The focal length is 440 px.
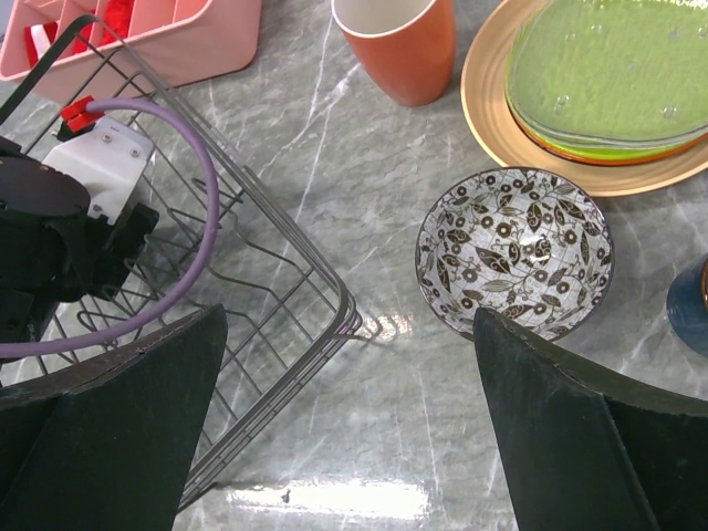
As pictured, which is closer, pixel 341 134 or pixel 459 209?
pixel 459 209

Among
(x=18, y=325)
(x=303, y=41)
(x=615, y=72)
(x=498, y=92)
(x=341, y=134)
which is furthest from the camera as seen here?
(x=303, y=41)

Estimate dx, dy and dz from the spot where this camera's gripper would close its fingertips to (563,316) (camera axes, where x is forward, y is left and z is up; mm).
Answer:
(118, -129, -15)

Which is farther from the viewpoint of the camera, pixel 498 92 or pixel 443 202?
pixel 498 92

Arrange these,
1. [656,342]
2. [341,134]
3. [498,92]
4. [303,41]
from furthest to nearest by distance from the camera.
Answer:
[303,41] > [341,134] > [498,92] > [656,342]

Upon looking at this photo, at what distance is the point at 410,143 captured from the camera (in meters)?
0.378

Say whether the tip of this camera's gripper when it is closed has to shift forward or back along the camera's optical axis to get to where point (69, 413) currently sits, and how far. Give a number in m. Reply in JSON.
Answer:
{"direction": "back", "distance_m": 0.077}

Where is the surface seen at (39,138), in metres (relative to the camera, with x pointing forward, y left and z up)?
(0.535, 0.402, 0.155)

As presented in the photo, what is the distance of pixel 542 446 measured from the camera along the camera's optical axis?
9.2 cm

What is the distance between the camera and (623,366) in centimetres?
28.3

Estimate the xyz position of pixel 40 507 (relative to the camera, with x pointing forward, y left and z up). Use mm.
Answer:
(69, 52, -39)

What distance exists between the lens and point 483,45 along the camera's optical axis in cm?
34.9

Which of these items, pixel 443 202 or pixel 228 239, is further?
pixel 228 239

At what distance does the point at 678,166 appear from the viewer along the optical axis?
0.920 ft

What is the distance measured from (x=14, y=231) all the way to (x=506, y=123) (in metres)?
0.327

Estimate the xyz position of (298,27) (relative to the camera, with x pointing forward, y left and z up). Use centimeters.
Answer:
(46.0, 6.9, 25.2)

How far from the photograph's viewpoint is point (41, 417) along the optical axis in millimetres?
66

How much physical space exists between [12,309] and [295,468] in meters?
0.224

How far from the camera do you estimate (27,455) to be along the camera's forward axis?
2.51 inches

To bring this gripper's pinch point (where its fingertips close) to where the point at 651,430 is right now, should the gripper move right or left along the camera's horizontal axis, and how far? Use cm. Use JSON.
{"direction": "right", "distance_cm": 4.3}

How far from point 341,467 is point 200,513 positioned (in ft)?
0.447

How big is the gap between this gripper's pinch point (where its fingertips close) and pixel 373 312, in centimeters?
20.5

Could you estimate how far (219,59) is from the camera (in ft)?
1.473

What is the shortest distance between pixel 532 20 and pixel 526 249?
177 millimetres

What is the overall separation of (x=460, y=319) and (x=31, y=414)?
24.9cm

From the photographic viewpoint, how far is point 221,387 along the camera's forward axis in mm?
386

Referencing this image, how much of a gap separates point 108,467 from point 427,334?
0.269 metres
